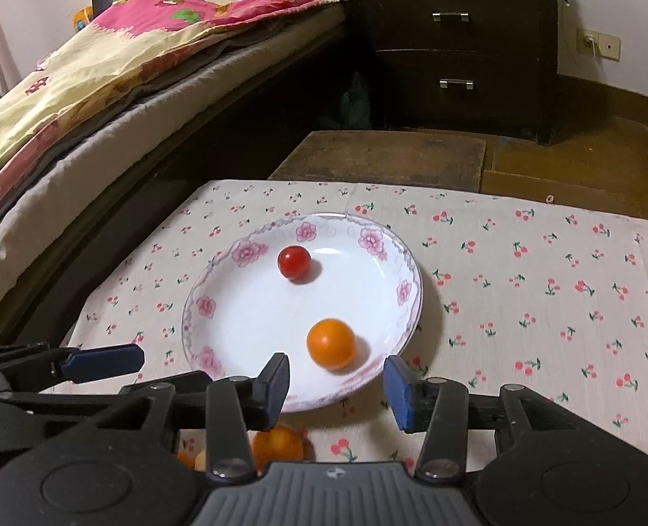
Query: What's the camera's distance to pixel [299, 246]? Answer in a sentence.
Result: The camera is separated from pixel [299, 246] by 0.297 m.
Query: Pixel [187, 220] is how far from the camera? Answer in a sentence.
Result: The distance between the camera and pixel [187, 220] comes out to 0.429 m.
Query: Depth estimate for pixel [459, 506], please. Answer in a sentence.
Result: The z-distance from the camera to pixel [459, 506] is 0.044 m.
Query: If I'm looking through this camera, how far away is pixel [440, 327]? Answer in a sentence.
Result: The camera sees pixel [440, 327] at a depth of 0.248 m.
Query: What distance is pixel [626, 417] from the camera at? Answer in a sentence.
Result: Looking through the camera, pixel [626, 417] is about 0.153 m away.
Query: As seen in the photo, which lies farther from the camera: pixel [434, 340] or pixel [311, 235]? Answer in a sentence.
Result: Given pixel [434, 340] and pixel [311, 235], the farther one from the lens is pixel [311, 235].
